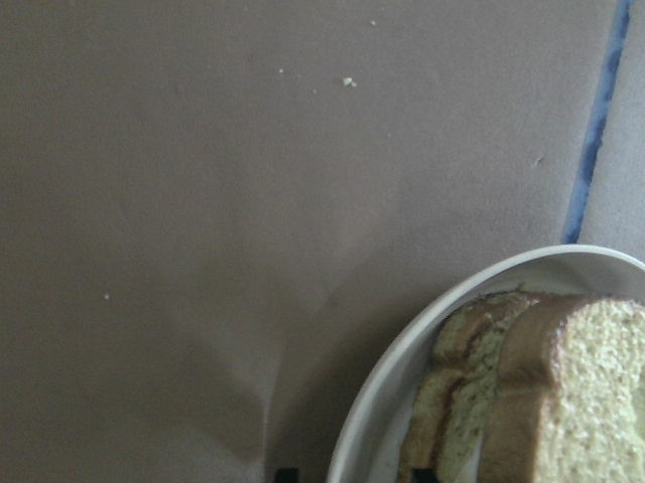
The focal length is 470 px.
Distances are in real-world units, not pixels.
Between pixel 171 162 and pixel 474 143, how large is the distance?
116mm

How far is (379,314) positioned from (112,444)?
0.327ft

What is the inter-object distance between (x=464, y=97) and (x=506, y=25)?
0.119 feet

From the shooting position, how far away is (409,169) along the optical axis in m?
0.178

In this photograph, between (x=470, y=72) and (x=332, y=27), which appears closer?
(x=332, y=27)

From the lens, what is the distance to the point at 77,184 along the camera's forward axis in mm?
139

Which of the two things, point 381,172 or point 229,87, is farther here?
point 381,172

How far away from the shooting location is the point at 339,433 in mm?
175

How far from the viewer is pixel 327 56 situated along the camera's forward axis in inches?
6.43

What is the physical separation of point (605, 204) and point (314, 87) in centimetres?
14.8

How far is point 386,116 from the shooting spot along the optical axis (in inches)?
6.81

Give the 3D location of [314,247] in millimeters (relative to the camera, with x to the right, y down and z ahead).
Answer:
(-3, 1, 167)

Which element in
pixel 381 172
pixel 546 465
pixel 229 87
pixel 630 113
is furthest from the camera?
pixel 630 113

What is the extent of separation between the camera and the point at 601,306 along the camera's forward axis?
5.78 inches

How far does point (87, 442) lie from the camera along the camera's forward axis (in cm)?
14.4

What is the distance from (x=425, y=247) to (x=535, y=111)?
0.078 m

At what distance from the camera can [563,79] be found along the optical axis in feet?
0.663

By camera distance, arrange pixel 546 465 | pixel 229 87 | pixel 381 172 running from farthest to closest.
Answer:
pixel 381 172, pixel 229 87, pixel 546 465

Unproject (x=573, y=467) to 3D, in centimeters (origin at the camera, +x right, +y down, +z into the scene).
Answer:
(7.3, 6.5, 13.6)

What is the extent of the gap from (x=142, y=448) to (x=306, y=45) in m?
0.144

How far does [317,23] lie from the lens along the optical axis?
16.1 cm

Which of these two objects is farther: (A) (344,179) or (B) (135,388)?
(A) (344,179)

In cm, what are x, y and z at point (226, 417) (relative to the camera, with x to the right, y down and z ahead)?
(-3.3, 5.9, 15.9)
